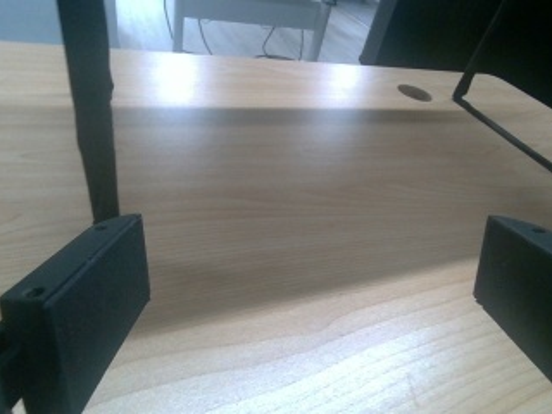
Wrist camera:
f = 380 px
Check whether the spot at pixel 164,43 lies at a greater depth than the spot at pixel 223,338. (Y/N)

Y.

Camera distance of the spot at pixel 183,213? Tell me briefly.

I'd estimate 9.6 inches.

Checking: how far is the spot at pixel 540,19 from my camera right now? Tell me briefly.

The camera is 28.6 inches from the spot at pixel 540,19.

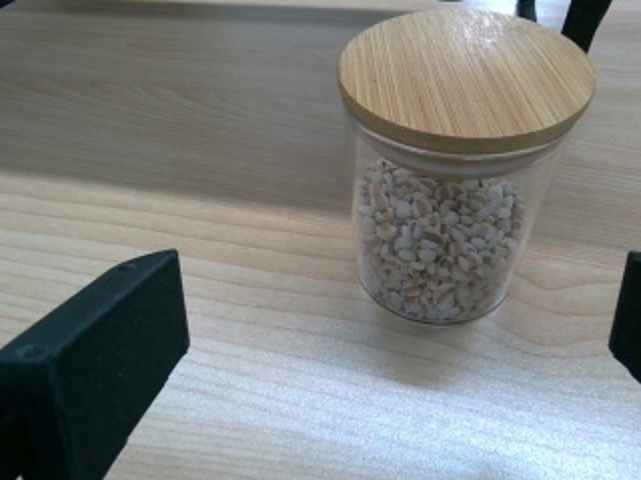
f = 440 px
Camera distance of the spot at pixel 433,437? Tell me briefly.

I'd estimate 5.8 inches.

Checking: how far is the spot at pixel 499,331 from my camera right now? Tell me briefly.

The camera is 6.7 inches from the spot at pixel 499,331.

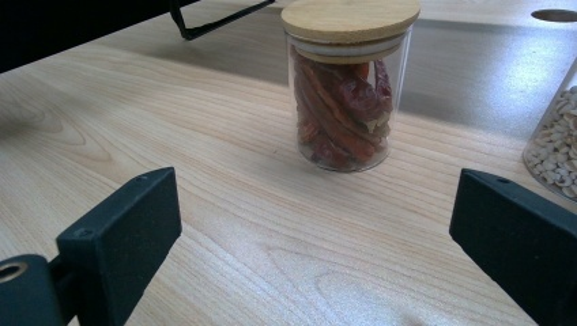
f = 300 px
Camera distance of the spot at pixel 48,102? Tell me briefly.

I'd estimate 11.7 inches.

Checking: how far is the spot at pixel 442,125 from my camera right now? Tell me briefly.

The camera is 8.2 inches from the spot at pixel 442,125.

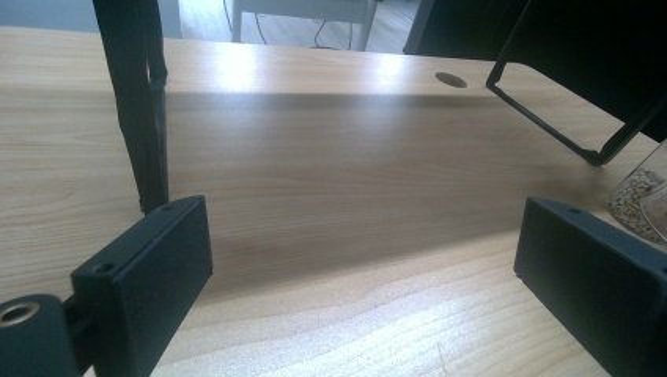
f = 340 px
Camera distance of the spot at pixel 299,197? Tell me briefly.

I'd estimate 9.6 inches.

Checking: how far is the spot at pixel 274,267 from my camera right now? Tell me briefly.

The camera is 7.7 inches from the spot at pixel 274,267.

